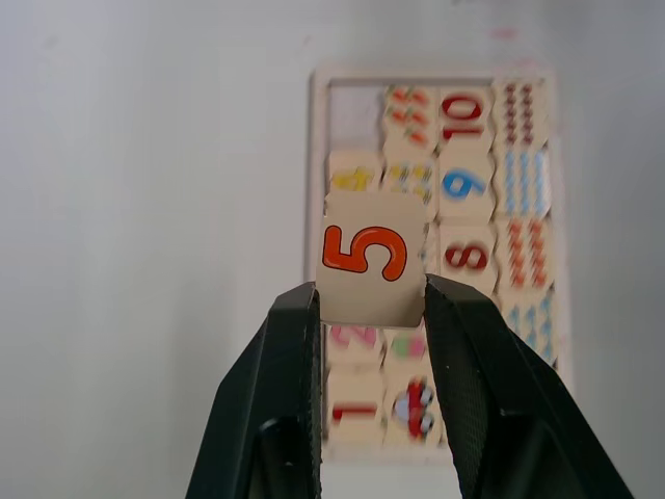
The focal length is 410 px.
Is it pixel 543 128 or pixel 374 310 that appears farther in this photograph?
pixel 543 128

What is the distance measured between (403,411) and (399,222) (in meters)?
0.126

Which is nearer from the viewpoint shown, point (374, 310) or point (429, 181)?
point (374, 310)

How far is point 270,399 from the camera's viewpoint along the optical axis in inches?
2.44

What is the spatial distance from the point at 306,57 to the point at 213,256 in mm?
117

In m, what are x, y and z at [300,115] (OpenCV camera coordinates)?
(-0.016, -0.071, 0.217)

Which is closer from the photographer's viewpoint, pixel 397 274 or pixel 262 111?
pixel 397 274

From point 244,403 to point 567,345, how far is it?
0.186 m

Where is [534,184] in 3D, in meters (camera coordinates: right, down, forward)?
(0.102, -0.033, 0.205)

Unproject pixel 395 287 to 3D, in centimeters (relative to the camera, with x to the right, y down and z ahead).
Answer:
(1.5, 0.9, 9.9)

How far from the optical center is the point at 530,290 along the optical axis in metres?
0.199

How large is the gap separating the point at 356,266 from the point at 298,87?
5.95 inches

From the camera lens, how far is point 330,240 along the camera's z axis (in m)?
0.103

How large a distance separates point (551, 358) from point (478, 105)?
13.1 centimetres

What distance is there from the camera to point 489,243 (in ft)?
0.663

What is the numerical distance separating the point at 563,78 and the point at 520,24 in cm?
3.8

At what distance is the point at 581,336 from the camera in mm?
198

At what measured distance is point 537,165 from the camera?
20.6cm

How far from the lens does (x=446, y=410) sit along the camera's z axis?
8.6cm

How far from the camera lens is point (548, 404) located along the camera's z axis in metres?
0.060

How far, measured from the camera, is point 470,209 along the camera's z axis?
0.670 ft
